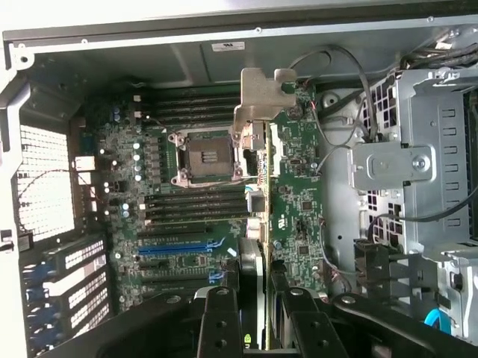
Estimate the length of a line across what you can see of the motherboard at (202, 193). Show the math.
Actual span ≈ 29.1 cm
Endpoints: (95, 204), (320, 182)
Span in pixels = √((320 − 95)² + (204 − 182)²) = 226 px
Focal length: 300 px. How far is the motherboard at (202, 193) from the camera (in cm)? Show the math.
Depth = focal length × actual span / span in pixels = 300 × 29.1 / 226 = 38.6 cm
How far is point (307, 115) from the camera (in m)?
0.383
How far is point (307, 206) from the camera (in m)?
0.384
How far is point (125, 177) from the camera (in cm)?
38.3
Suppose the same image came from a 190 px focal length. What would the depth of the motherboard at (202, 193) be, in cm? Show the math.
Depth = focal length × actual span / span in pixels = 190 × 29.1 / 226 = 24.5 cm
